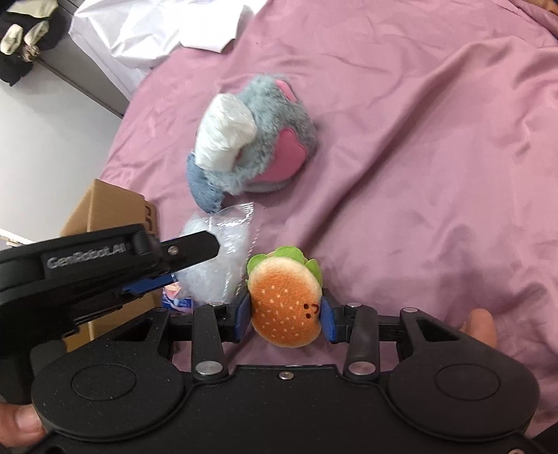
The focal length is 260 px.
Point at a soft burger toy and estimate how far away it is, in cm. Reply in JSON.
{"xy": [283, 281], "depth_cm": 12.3}
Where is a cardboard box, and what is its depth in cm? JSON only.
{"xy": [107, 205], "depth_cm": 23.6}
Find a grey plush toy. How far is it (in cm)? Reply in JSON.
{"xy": [256, 136], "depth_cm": 15.8}
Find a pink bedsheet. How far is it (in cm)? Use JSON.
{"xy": [425, 200], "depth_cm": 15.5}
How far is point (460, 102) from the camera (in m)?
0.15
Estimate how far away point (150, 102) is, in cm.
44.5
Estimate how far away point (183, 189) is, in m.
0.28
